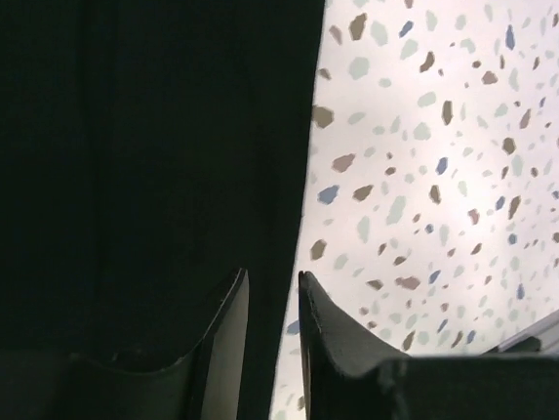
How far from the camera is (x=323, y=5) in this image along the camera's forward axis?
0.246m

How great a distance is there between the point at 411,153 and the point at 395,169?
2.0 cm

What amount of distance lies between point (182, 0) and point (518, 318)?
470 mm

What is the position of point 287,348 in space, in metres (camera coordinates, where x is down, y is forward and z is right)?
(0.105, 0.287, 0.006)

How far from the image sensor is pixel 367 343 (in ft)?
0.264

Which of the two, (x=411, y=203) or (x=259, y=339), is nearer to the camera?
(x=259, y=339)

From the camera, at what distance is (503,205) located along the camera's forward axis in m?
0.380

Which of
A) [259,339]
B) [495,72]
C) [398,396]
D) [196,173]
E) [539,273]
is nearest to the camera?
[398,396]

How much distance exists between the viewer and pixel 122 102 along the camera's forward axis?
7.96 inches

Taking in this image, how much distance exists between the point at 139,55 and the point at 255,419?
10.05 inches

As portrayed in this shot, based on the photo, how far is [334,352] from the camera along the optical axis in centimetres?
7.4

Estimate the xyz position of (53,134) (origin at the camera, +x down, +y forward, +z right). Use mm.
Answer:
(-37, 191, -112)

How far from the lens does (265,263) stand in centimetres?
26.2

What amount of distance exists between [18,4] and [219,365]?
187 millimetres

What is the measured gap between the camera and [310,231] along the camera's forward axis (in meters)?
0.278

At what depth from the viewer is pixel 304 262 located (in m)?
0.281

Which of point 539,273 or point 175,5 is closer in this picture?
point 175,5

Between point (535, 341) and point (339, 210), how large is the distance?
35.5cm

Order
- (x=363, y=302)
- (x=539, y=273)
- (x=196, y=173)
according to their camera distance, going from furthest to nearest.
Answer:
(x=539, y=273) → (x=363, y=302) → (x=196, y=173)

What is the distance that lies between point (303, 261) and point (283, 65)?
0.135 meters

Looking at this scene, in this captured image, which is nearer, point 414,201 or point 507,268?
point 414,201

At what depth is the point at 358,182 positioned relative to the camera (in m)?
0.290

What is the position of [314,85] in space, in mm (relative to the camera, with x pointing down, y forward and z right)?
(-83, 253, 24)
